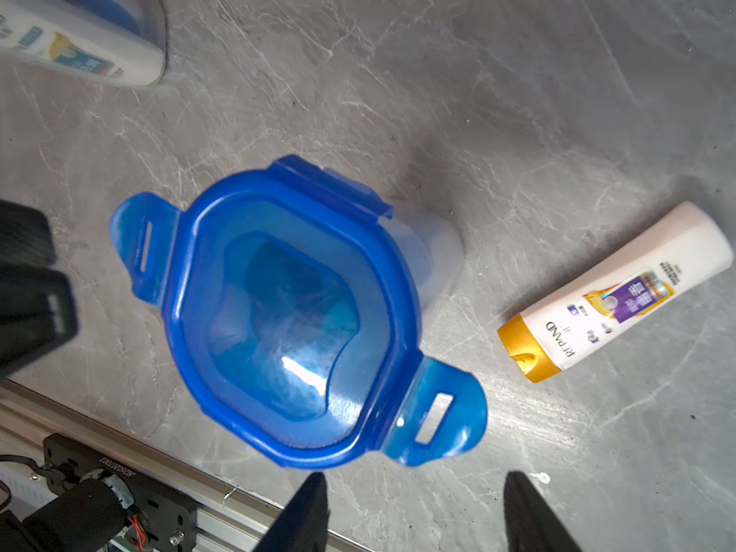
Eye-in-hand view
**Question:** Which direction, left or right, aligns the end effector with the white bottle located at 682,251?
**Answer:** right

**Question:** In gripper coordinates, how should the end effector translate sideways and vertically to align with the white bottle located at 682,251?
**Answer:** right by 13.2 cm, up by 2.4 cm

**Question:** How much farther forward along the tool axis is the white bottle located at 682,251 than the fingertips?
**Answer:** 10.5 cm

